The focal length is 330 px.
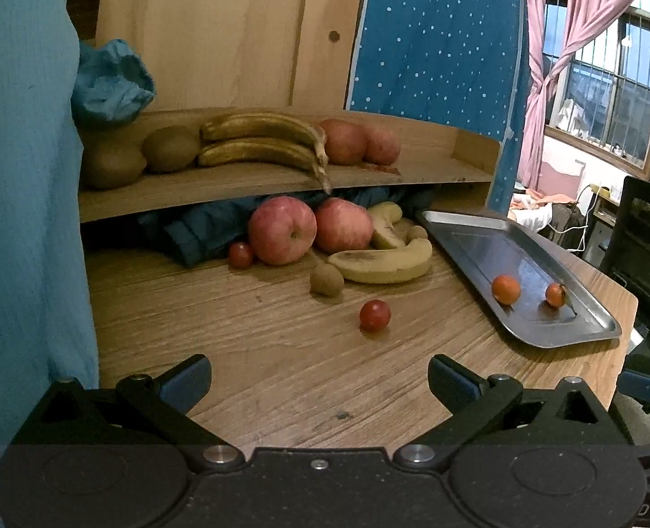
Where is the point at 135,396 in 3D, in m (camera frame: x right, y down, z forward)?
(-0.052, 0.036, 0.077)

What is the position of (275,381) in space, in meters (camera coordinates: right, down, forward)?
(-0.032, 0.074, 0.203)

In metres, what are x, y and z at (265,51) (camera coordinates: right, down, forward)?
(-0.075, -0.278, 0.371)

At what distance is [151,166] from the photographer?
306 millimetres

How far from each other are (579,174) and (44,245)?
2832 millimetres

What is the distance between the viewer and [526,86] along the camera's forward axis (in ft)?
1.99

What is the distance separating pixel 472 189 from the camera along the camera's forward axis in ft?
2.04

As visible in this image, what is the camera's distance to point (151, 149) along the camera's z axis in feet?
0.98

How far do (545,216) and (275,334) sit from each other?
222.2 cm

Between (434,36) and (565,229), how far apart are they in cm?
198.3

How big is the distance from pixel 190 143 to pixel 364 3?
1.125 feet

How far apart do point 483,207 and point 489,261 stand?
0.847 ft

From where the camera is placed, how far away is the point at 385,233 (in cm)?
37.2

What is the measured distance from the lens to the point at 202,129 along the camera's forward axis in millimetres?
331

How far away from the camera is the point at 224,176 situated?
1.094ft

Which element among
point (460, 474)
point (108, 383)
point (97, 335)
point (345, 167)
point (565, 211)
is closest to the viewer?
point (460, 474)

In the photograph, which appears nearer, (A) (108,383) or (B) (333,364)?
(A) (108,383)

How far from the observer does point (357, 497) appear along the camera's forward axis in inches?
1.79

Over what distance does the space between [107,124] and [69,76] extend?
136 mm

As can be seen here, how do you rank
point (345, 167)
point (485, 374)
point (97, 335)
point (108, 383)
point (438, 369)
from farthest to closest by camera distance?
point (345, 167)
point (485, 374)
point (97, 335)
point (108, 383)
point (438, 369)

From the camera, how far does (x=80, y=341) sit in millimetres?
154

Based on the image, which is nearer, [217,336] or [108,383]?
[108,383]

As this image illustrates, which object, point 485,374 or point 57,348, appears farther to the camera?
point 485,374
